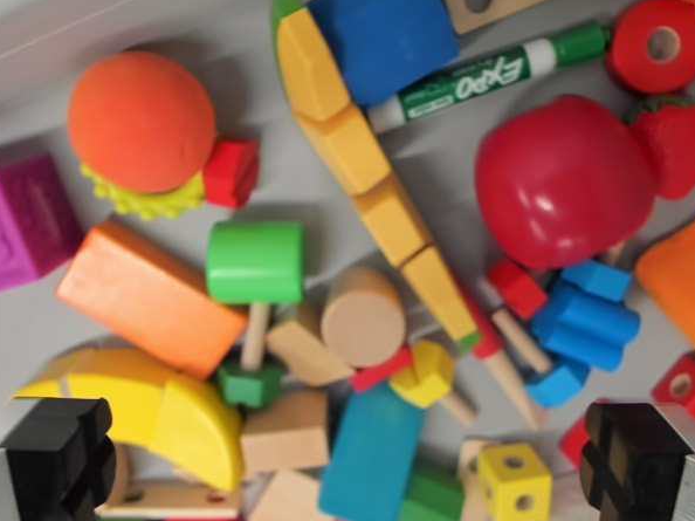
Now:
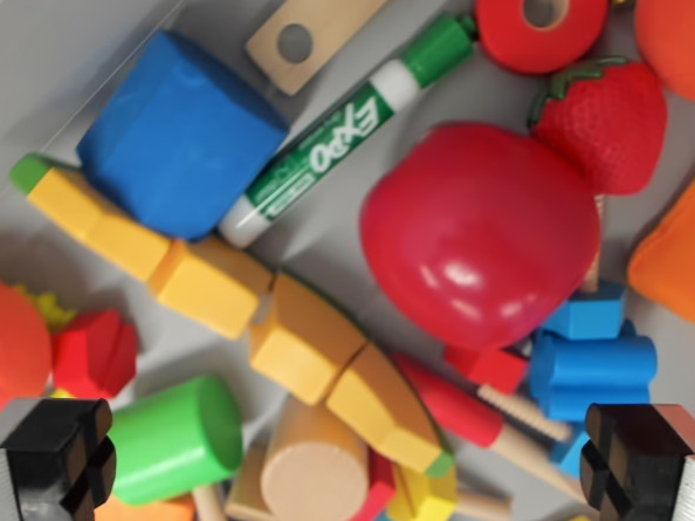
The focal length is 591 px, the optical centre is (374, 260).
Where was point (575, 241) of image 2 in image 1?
[637, 205]
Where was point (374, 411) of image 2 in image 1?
[442, 282]
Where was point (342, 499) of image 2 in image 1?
[379, 347]
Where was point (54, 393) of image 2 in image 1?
[178, 190]
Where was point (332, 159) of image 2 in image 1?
[473, 92]
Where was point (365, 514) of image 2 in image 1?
[383, 370]
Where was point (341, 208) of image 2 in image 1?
[454, 135]
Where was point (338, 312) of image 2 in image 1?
[419, 213]
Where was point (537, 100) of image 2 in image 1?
[633, 108]
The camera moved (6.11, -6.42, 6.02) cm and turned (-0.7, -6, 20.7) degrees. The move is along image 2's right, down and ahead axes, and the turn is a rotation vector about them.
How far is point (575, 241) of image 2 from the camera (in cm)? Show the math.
In image 1: (637, 205)
Lens distortion: small
Without the rotation = (637, 205) rotated by (0.7, 6, -20.7) degrees = (674, 89)
Shift in y = 89 - 241 = -152 px
Pixels from centre = 89 - 260 = -171 px
Depth = (focal length · move down - pixels from centre · move ahead) / shift = (591 · (-6.42) - (-171) · 6.02) / (-152) = (-3794.22 - (-1029.42)) / (-152) = -2764.8 / (-152) = 18.2 cm
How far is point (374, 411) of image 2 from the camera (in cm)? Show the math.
In image 1: (442, 282)
Lens distortion: small
Without the rotation = (442, 282) rotated by (0.7, 6, -20.7) degrees = (507, 238)
Shift in y = 238 - 411 = -173 px
Pixels from centre = 238 - 260 = -22 px
Depth = (focal length · move down - pixels from centre · move ahead) / shift = (591 · (-6.42) - (-22) · 6.02) / (-173) = (-3794.22 - (-132.44)) / (-173) = -3661.78 / (-173) = 21.2 cm
